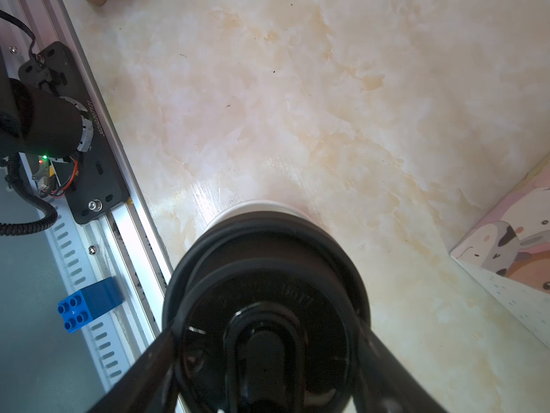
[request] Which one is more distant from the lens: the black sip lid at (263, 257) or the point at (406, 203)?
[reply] point at (406, 203)
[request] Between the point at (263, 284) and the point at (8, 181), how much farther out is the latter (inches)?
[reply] 7.3
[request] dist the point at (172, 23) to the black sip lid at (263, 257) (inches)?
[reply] 11.6
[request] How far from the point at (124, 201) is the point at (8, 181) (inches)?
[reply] 6.0
